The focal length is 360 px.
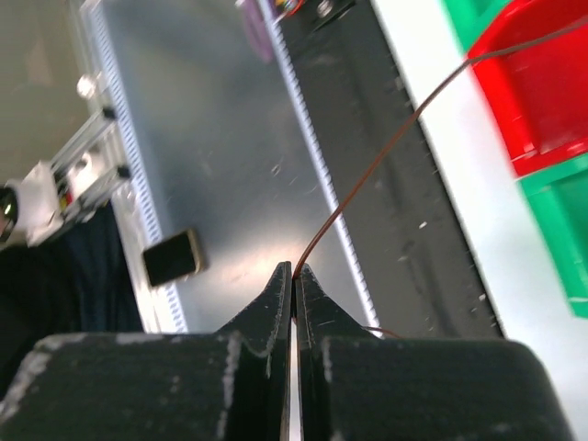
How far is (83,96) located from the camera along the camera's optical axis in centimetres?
77.5

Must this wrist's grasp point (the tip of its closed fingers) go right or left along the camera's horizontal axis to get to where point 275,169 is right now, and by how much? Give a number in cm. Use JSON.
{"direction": "left", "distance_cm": 3.0}

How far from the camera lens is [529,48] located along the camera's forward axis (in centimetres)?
31.2

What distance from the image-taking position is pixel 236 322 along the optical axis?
0.270 ft

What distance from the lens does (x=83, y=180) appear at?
796 mm

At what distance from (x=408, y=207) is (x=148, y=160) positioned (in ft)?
1.588

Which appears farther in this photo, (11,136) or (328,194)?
(11,136)

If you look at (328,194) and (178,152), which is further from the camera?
(178,152)

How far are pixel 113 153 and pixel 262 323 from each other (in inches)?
29.64

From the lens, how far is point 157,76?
61.9 cm

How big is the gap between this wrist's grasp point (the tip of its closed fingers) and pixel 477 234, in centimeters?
27.1

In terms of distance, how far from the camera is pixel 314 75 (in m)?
0.439

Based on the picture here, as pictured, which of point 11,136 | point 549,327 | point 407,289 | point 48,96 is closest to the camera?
point 549,327

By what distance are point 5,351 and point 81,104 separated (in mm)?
569

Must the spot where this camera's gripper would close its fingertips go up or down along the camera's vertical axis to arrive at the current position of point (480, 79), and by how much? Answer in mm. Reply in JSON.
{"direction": "up", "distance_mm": 142}

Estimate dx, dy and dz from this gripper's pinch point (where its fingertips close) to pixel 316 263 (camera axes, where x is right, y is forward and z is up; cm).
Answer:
(2.5, 31.1, -3.5)

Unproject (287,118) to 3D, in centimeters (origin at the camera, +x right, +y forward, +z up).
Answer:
(-1.5, 46.9, 13.6)

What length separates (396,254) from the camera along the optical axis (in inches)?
15.70

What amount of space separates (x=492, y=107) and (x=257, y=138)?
296mm

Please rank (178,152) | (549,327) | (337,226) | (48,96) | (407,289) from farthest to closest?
(48,96) → (178,152) → (337,226) → (407,289) → (549,327)

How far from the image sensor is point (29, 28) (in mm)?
883

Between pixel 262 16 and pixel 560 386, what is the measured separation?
53.7cm

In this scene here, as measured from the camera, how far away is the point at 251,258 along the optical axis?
524 mm

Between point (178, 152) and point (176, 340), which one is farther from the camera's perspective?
point (178, 152)

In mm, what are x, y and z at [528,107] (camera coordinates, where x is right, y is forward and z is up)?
(204, 315, 103)

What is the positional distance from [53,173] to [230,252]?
606 millimetres

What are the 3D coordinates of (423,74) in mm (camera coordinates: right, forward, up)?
(130, 370, 154)
